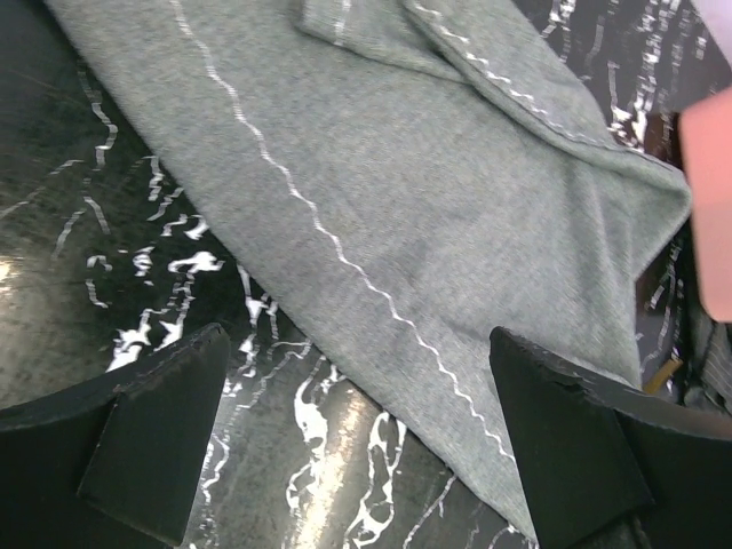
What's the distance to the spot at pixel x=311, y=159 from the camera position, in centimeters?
24
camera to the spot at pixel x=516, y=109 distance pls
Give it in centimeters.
30
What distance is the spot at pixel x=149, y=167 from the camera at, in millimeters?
203
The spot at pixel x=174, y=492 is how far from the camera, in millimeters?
105
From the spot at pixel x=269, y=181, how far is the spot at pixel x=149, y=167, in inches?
2
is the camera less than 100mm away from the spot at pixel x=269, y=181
no
